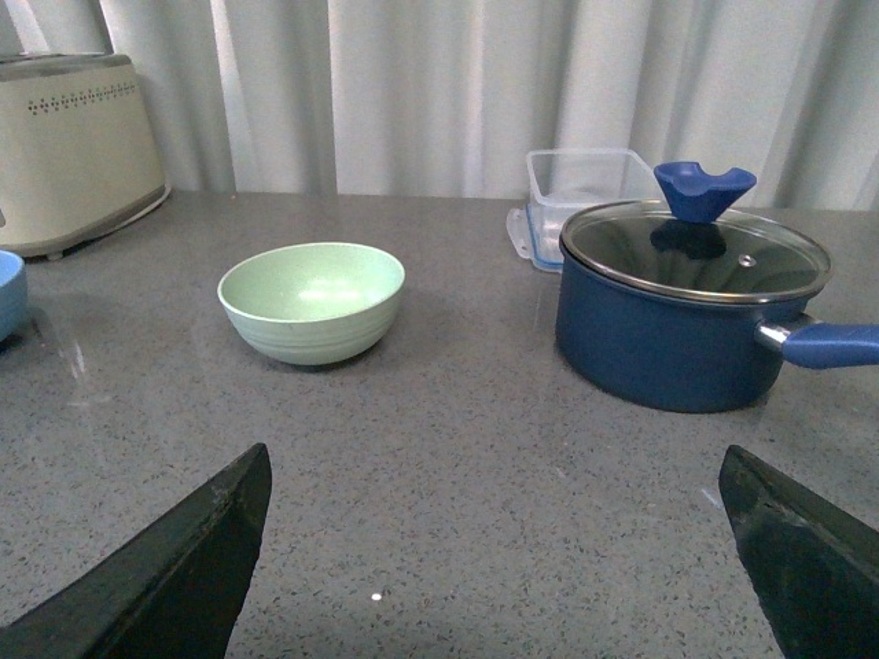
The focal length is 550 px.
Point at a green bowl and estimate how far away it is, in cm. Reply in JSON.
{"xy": [312, 302], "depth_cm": 45.8}
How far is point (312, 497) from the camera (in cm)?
29.2
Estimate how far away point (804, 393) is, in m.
0.37
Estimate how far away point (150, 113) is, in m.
0.72
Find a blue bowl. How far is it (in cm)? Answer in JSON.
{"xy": [14, 282], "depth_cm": 40.9}
